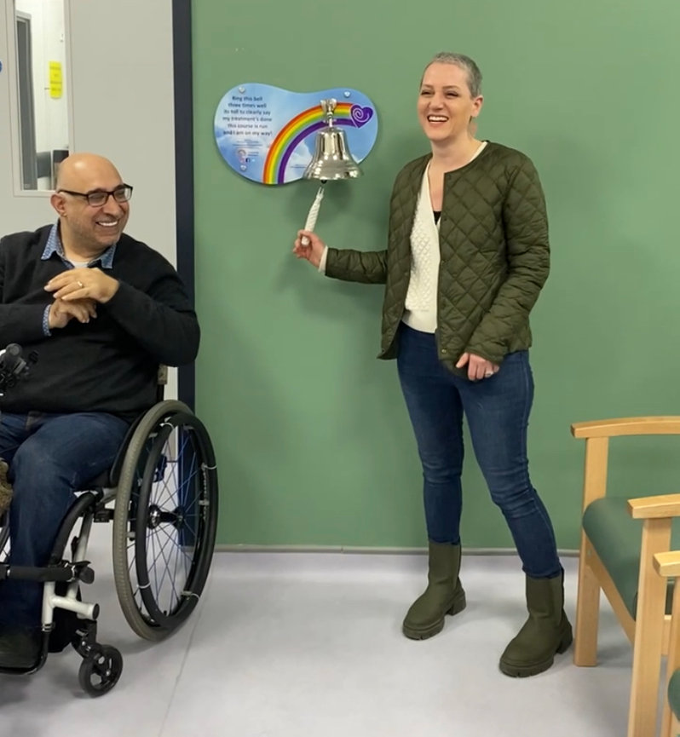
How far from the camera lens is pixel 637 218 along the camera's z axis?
2266 millimetres

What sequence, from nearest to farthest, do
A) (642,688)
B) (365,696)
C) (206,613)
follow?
1. (642,688)
2. (365,696)
3. (206,613)

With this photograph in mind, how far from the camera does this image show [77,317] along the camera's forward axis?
75.3 inches

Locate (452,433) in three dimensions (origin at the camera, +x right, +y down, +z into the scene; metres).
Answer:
(0.27, 0.16, 2.12)

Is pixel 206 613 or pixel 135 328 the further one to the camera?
pixel 206 613

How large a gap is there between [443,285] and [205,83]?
34.2 inches

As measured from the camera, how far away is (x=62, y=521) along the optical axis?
180 centimetres

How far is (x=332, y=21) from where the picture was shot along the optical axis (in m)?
2.20

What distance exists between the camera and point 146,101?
232 cm

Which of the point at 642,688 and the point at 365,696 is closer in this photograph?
the point at 642,688

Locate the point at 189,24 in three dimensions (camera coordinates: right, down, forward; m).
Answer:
(-0.38, -0.88, 2.21)

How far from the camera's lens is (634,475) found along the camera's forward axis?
2404 millimetres

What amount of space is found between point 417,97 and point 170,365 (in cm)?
93

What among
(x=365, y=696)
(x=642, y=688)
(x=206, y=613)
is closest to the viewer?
(x=642, y=688)

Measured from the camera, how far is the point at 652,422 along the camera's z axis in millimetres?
1972

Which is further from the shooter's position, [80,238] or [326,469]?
[326,469]

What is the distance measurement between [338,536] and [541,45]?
4.69ft

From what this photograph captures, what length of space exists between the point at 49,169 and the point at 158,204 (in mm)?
367

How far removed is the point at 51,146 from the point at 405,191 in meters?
1.15

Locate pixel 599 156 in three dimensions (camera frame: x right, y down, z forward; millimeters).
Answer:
(670, -548, 2234)

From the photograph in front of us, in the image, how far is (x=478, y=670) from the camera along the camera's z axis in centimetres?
202

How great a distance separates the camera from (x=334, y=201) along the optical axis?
229 cm

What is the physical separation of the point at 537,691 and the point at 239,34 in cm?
175
